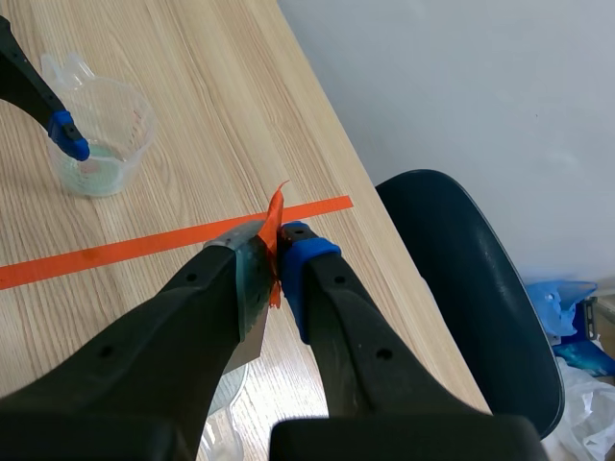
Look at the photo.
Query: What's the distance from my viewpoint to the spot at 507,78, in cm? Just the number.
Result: 94.2
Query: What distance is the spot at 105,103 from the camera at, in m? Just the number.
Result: 0.360
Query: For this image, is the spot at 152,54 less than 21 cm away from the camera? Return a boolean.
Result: false
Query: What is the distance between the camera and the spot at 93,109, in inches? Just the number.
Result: 14.5
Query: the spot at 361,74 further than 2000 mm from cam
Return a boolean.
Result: false
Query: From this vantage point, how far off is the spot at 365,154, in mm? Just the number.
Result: 1232
